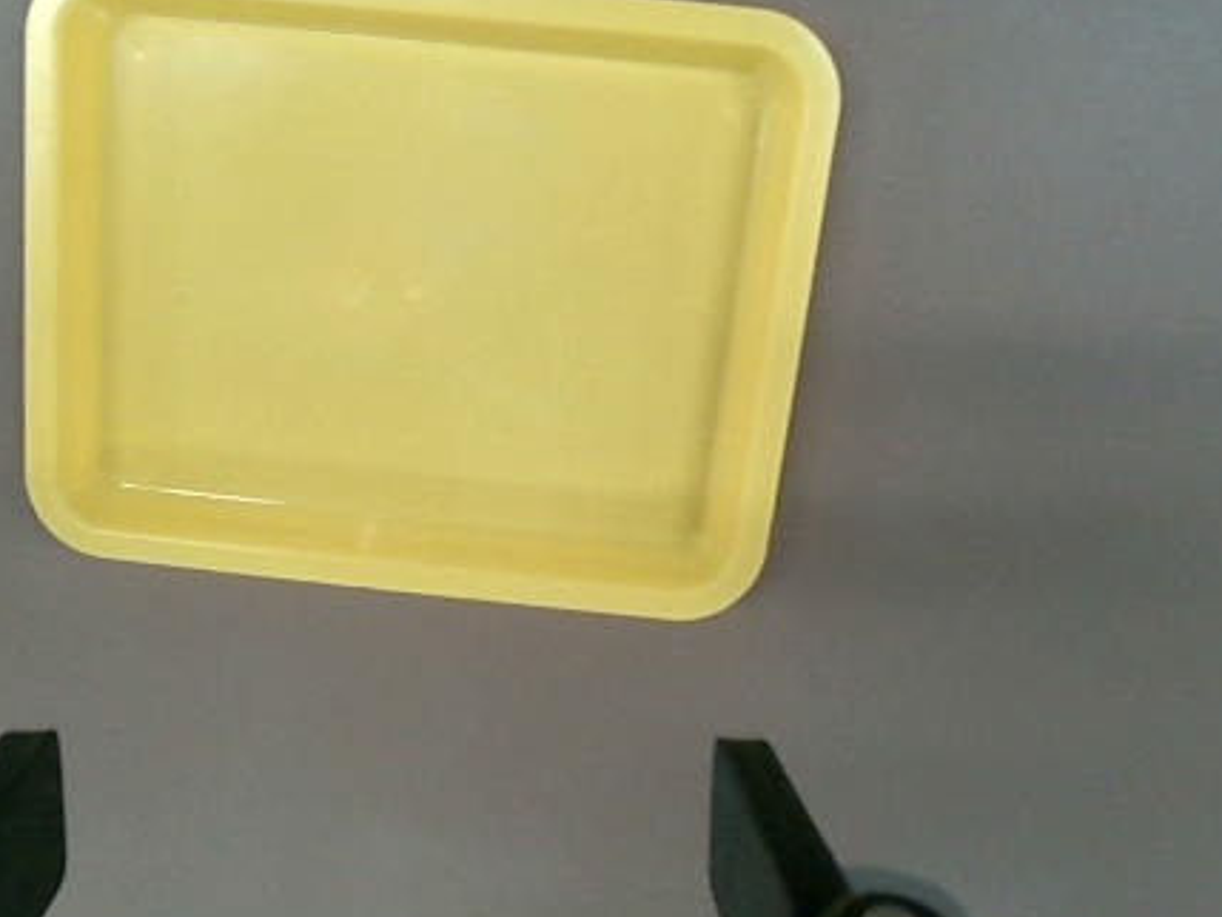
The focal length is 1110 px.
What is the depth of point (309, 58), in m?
0.476
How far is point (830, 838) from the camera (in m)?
0.547
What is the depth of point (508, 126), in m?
0.479
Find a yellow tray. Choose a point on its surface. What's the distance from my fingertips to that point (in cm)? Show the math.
Where the fingertips would meet: at (401, 764), depth ≈ 16.4 cm
Yellow tray: at (420, 271), depth ≈ 49.5 cm
Ahead = object depth - fingertip depth = 49.5 - 16.4 = 33.1 cm
Right of the fingertips ≈ -1.3 cm
Down from the fingertips ≈ -10.1 cm
Distance = √(ahead² + right² + down²) = √(33.1² + (-1.3)² + (-10.1)²) = 34.6 cm
